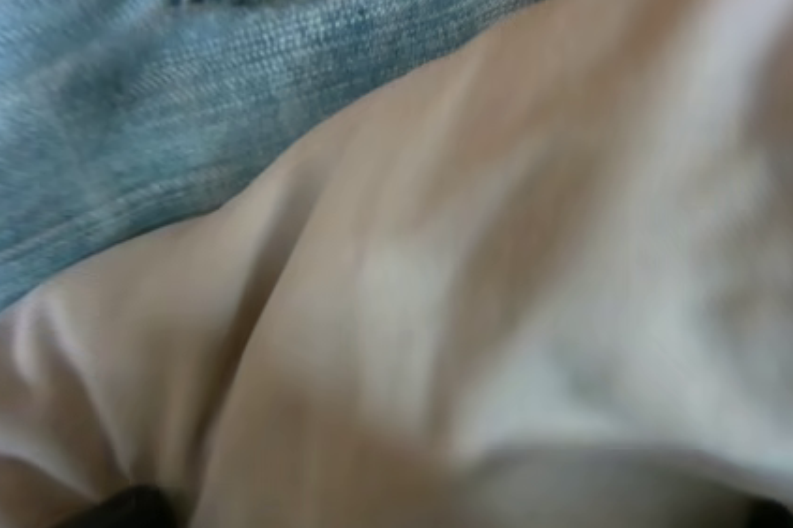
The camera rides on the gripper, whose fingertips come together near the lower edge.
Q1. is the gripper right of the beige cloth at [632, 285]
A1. no

